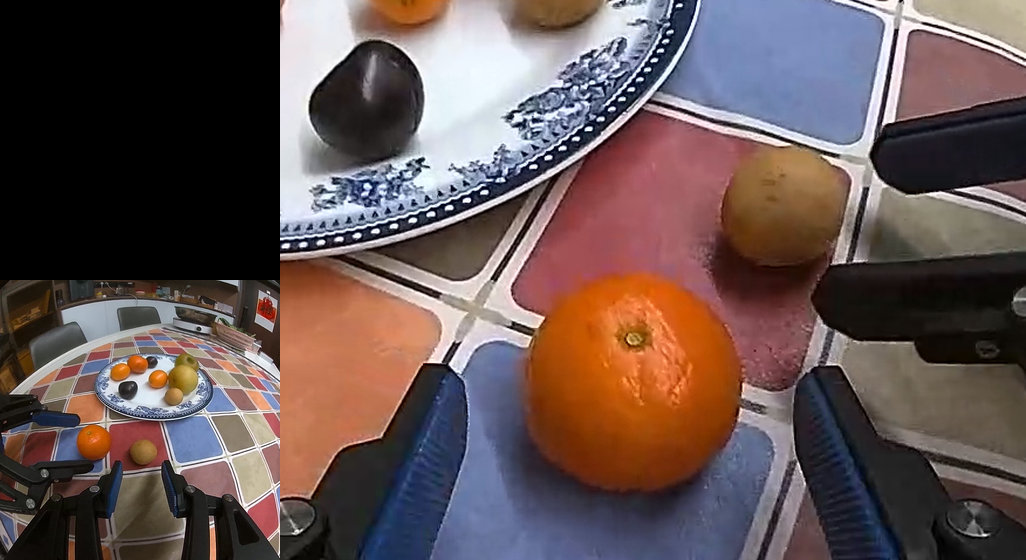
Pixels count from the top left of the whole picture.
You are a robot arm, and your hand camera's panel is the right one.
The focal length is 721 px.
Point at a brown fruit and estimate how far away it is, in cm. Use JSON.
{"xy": [786, 205], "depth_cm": 15.1}
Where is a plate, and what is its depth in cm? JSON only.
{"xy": [640, 94], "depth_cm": 17.8}
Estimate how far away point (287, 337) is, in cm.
14.8
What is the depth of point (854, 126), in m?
0.194
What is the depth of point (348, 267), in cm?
16.1
